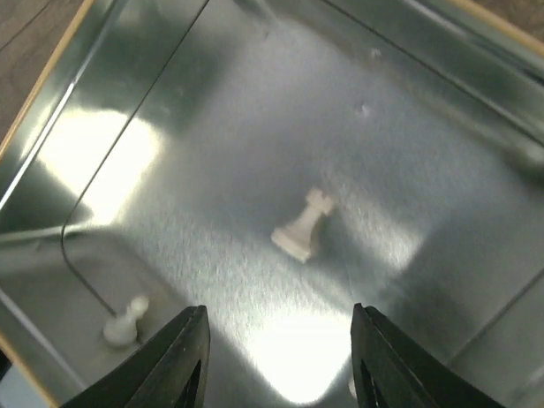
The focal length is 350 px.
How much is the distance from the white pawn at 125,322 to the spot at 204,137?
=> The distance is about 9.7 cm.
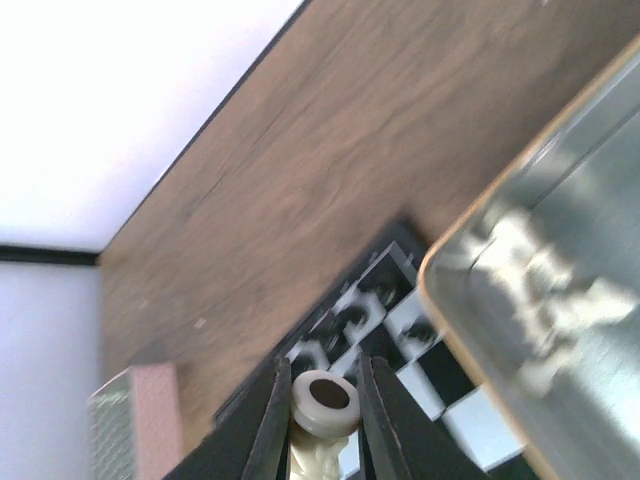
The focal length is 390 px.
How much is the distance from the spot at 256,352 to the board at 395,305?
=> The distance is about 17.8 cm.
